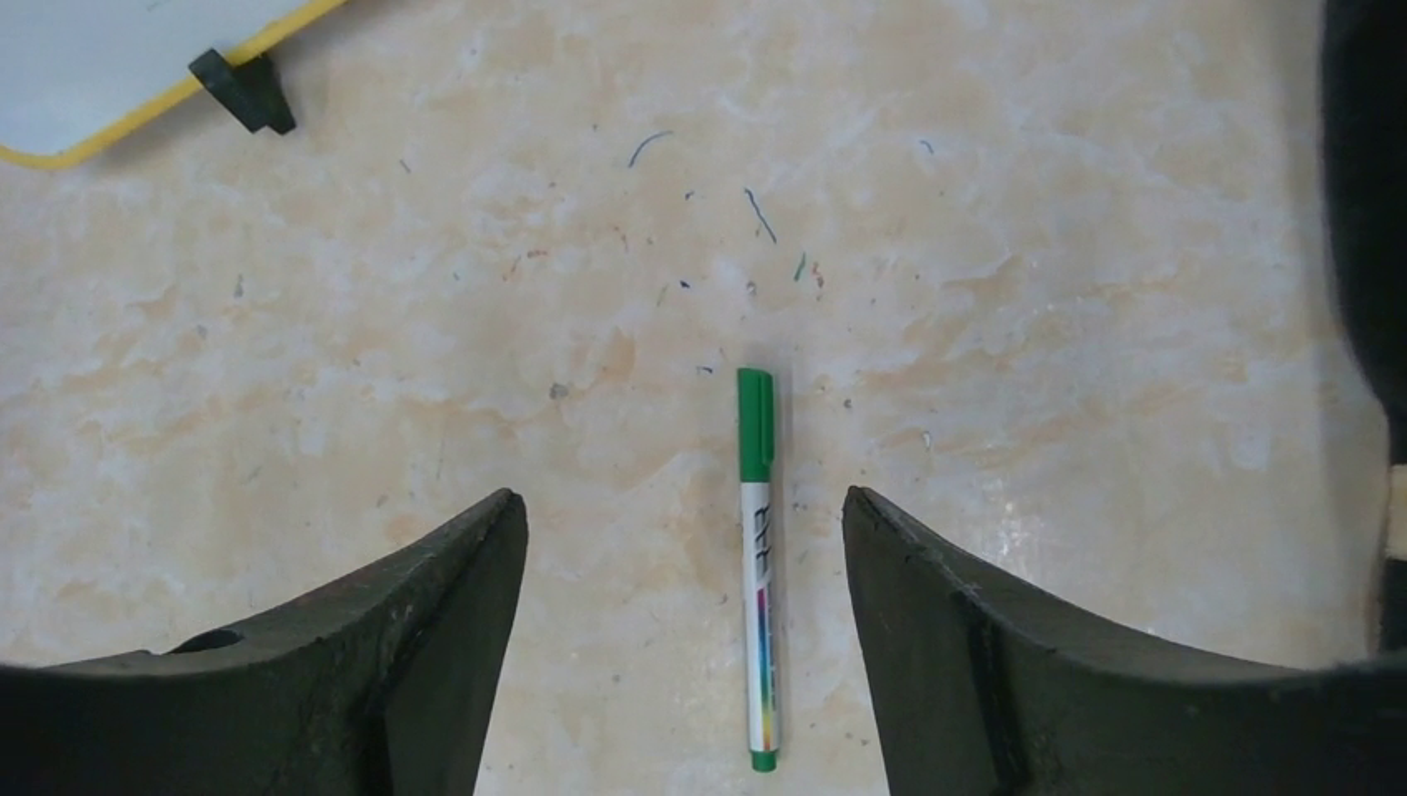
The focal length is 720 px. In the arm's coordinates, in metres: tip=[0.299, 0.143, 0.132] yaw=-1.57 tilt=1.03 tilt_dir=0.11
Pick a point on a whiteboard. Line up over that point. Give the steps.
Whiteboard: at (95, 53)
Where the gripper would land: (747, 506)
Error right in the picture: about -0.251 m
Error up in the picture: about 0.175 m
Picture right, in the arm's axes = (cos(yaw), sin(yaw)) = (cos(-1.57), sin(-1.57)) = (0.001, -1.000)
Picture up, in the arm's axes = (-sin(yaw), cos(yaw)) = (1.000, 0.001)
Move = error right * picture right + error up * picture up = -0.251 * (0.001, -1.000) + 0.175 * (1.000, 0.001) = (0.175, 0.251) m
Goal = tip + move = (0.299, 0.143) + (0.175, 0.251) = (0.474, 0.394) m
Distance to move = sqrt(0.175^2 + 0.251^2) = 0.306 m
Lined up already (within 0.02 m)? 0.306 >= 0.02, so no
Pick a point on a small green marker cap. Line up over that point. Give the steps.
Small green marker cap: at (754, 380)
Where the gripper would land: (747, 506)
Error right in the picture: about 0.003 m
Error up in the picture: about 0.045 m
Picture right, in the arm's axes = (cos(yaw), sin(yaw)) = (cos(-1.57), sin(-1.57)) = (0.001, -1.000)
Picture up, in the arm's axes = (-sin(yaw), cos(yaw)) = (1.000, 0.001)
Move = error right * picture right + error up * picture up = 0.003 * (0.001, -1.000) + 0.045 * (1.000, 0.001) = (0.045, -0.003) m
Goal = tip + move = (0.299, 0.143) + (0.045, -0.003) = (0.344, 0.140) m
Distance to move = sqrt(0.045^2 + (-0.003)^2) = 0.045 m
Lined up already (within 0.02 m)? 0.045 >= 0.02, so no
